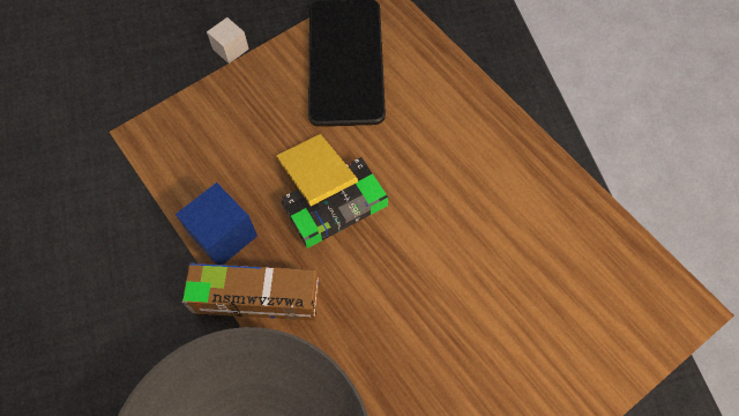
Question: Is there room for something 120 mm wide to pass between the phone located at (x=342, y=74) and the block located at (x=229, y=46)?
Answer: No

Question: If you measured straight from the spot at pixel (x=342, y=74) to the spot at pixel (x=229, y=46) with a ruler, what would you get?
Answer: 111 mm

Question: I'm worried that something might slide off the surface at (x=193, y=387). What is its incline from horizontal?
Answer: 46 degrees

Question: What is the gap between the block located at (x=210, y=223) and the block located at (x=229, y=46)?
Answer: 154 mm

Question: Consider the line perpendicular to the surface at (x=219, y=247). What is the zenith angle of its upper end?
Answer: 89 degrees

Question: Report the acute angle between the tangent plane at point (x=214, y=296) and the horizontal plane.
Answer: 1 degree

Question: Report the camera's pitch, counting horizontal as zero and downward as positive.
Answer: 64 degrees

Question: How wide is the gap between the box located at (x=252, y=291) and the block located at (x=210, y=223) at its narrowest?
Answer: 8 mm

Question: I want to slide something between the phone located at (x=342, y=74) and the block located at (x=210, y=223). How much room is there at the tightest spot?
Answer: 107 mm

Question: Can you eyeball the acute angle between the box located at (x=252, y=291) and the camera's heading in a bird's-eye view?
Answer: 85 degrees

